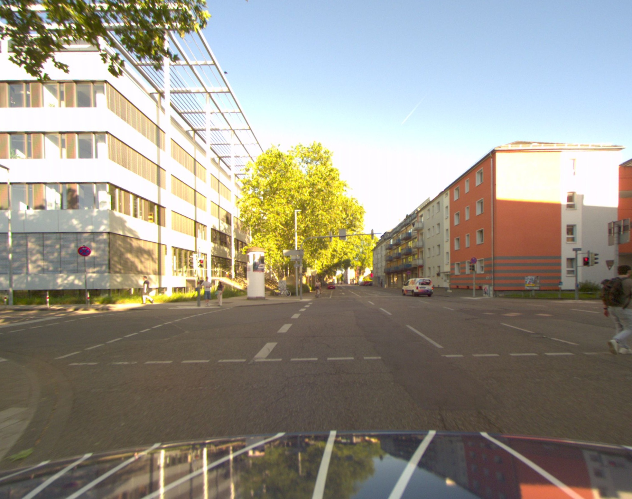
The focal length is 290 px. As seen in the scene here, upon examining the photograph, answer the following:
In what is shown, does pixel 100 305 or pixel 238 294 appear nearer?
pixel 100 305

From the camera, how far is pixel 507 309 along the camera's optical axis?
46.2 feet

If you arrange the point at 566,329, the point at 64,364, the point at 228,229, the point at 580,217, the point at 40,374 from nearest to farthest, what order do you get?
the point at 40,374
the point at 64,364
the point at 566,329
the point at 580,217
the point at 228,229

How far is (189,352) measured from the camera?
6.72m

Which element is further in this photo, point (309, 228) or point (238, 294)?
point (309, 228)

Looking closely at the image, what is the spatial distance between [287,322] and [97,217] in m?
20.0

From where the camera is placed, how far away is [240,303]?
67.3 feet

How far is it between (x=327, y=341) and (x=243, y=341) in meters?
2.25

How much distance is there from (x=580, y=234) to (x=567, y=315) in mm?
16403

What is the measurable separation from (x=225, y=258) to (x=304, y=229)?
723 inches

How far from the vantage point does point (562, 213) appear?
23462mm

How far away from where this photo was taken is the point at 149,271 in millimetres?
27640

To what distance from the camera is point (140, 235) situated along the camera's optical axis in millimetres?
26594

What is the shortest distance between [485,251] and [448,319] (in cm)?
1794

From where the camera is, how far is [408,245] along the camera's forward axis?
54.3 meters

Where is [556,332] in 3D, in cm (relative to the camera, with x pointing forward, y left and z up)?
(789, -707, -242)

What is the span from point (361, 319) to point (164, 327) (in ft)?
23.1

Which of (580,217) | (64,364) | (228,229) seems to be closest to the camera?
(64,364)

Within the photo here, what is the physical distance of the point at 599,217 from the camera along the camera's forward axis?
2320cm

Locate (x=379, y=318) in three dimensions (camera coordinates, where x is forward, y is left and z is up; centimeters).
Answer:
(1168, -268, -286)

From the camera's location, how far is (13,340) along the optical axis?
28.3 feet

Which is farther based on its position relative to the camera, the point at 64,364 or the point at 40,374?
the point at 64,364

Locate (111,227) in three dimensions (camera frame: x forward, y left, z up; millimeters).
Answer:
(23387, 15144, 1461)
